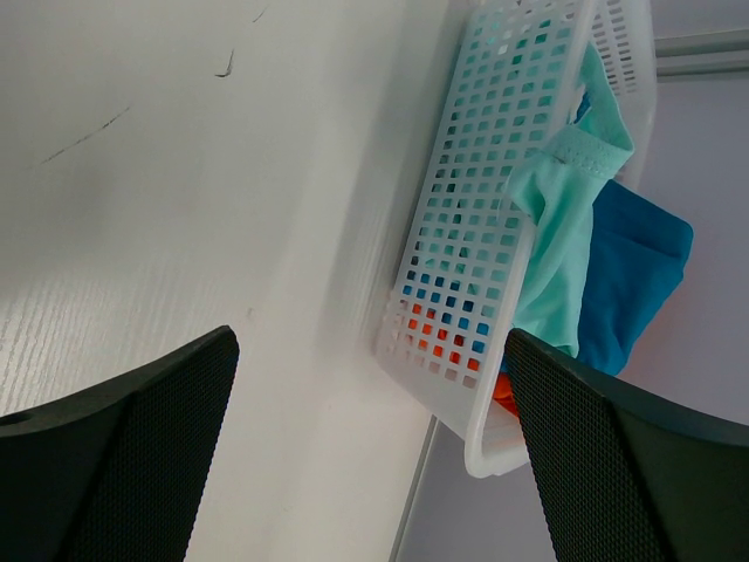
If the hand keeps moving straight where it points, how far until the fingertips are level with the mint-green t-shirt at [562, 223]? Roughly is fine. 0.08 meters.
how far in front of the tool tip is the white lattice basket at [468, 211], along the approach
Roughly is fine. 0.13 meters.
Robot self-check: advance 0.07 meters in gripper direction; still short of the blue t-shirt at [632, 281]? True or false? True.
In which direction and by how much should the end effector translate sideways to align with the blue t-shirt at [632, 281]? Roughly is fine. 0.22 meters right.
